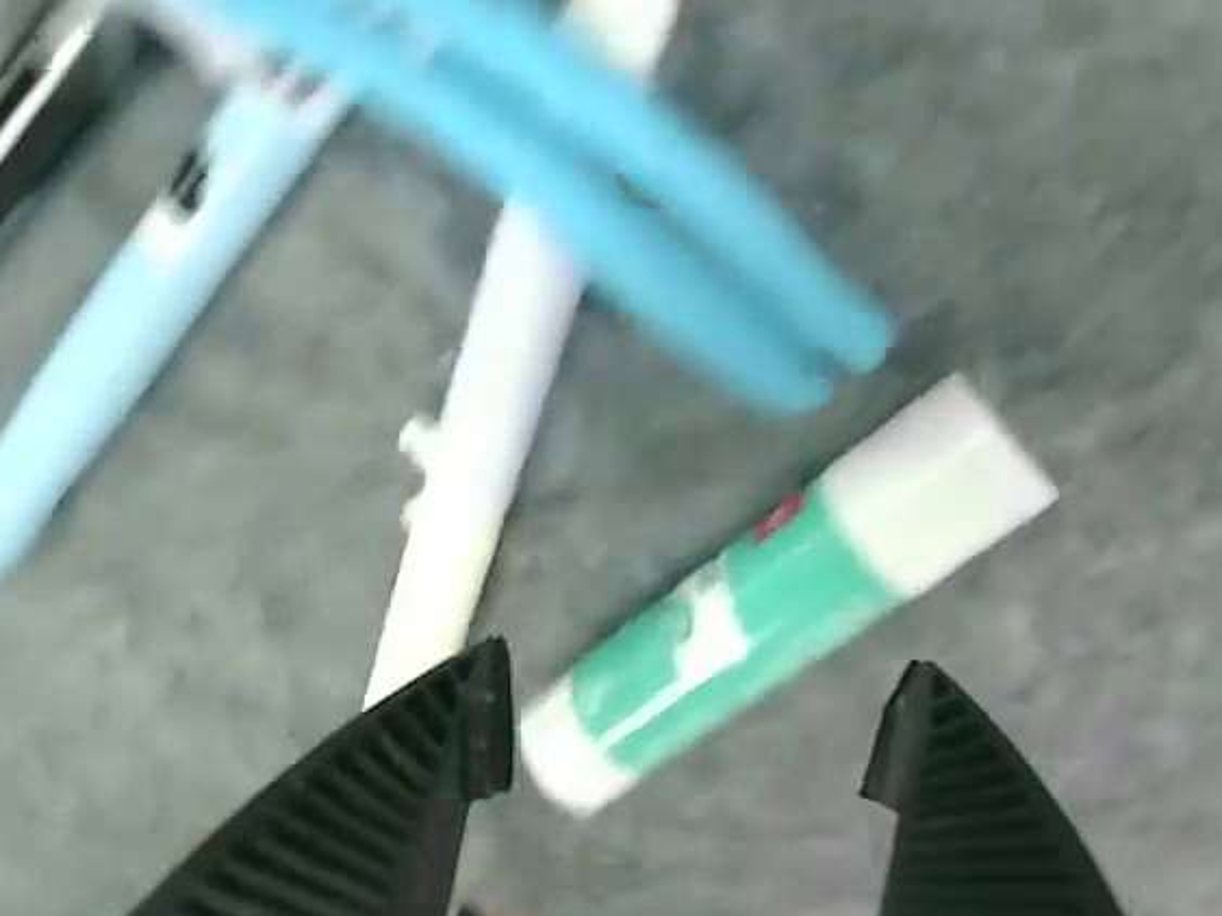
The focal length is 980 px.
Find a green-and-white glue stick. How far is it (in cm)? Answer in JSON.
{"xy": [943, 482], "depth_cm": 12.6}
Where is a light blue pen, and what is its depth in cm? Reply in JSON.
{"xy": [265, 131], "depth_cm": 11.1}
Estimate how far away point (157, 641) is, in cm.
16.2
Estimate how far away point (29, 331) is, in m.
0.132
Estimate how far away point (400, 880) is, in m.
0.091
